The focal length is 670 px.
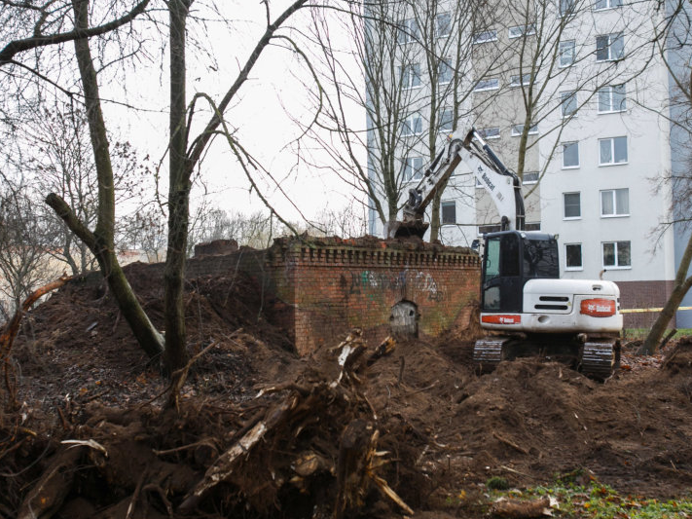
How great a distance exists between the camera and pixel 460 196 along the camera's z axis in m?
31.0

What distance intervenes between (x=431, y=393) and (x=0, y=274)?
681cm

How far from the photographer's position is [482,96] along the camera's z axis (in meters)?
28.2

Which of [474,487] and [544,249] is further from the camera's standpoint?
[544,249]

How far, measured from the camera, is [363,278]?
44.0 ft

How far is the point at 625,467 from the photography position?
254 inches

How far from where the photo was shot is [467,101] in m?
25.9

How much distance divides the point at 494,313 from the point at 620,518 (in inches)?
282

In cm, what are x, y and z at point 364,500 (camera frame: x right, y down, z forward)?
(14, 175, 488)

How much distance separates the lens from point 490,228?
107 feet

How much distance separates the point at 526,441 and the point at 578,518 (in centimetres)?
224

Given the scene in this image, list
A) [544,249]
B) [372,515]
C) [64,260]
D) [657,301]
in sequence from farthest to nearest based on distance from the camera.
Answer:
[657,301] → [64,260] → [544,249] → [372,515]

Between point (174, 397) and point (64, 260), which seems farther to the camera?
point (64, 260)

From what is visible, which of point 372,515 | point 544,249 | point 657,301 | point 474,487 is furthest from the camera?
point 657,301

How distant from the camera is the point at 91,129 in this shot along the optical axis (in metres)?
7.37

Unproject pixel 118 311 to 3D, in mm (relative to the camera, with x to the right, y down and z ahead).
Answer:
(-3818, 865, 11242)

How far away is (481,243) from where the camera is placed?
12.6 meters

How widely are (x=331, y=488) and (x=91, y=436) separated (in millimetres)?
1830

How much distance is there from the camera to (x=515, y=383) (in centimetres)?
935

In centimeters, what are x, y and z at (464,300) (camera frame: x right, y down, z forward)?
(300, 103, 1686)

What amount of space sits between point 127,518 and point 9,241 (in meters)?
4.34

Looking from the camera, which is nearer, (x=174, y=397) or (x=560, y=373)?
(x=174, y=397)

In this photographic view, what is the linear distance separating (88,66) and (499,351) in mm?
8167
